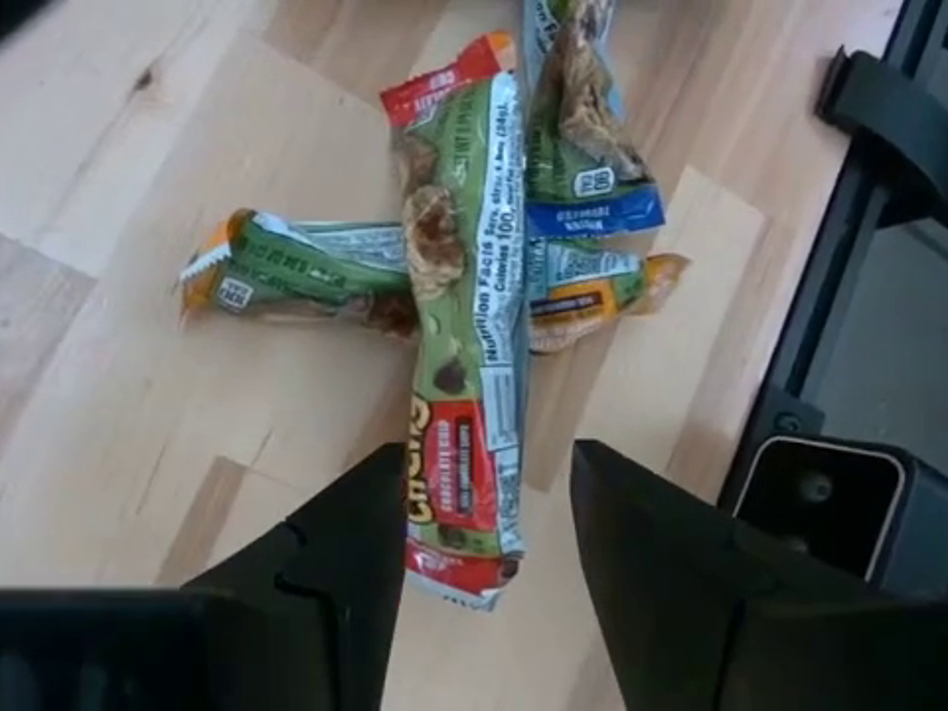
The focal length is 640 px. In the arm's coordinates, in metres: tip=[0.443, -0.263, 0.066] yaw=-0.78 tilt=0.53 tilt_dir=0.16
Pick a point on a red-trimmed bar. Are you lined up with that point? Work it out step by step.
Red-trimmed bar: at (463, 338)
Going straight down, the gripper lands at: (431, 458)
Error right in the image ≈ 0.004 m
Error up in the image ≈ 0.027 m
Image right, in the arm's axes = (cos(yaw), sin(yaw)) = (cos(-0.78), sin(-0.78)) = (0.711, -0.703)
Image up, in the arm's axes = (-sin(yaw), cos(yaw)) = (0.703, 0.711)
Move = error right × image right + error up × image up = 0.004 × (0.711, -0.703) + 0.027 × (0.703, 0.711) = (0.022, 0.016) m
Goal = tip + move = (0.443, -0.263) + (0.022, 0.016) = (0.465, -0.247) m
Length of the move = √(0.022² + 0.016²) = 0.027 m
Lined up (within 0.02 m)? 0.027 ≥ 0.02, so no
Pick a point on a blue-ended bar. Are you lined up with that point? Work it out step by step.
Blue-ended bar: at (593, 168)
Going straight down, the gripper lands at: (431, 458)
Error right in the image ≈ 0.046 m
Error up in the image ≈ 0.074 m
Image right, in the arm's axes = (cos(yaw), sin(yaw)) = (cos(-0.78), sin(-0.78)) = (0.711, -0.703)
Image up, in the arm's axes = (-sin(yaw), cos(yaw)) = (0.703, 0.711)
Move = error right × image right + error up × image up = 0.046 × (0.711, -0.703) + 0.074 × (0.703, 0.711) = (0.085, 0.020) m
Goal = tip + move = (0.443, -0.263) + (0.085, 0.020) = (0.528, -0.243) m
Length of the move = √(0.085² + 0.020²) = 0.087 m
Lined up (within 0.02 m)? 0.087 ≥ 0.02, so no
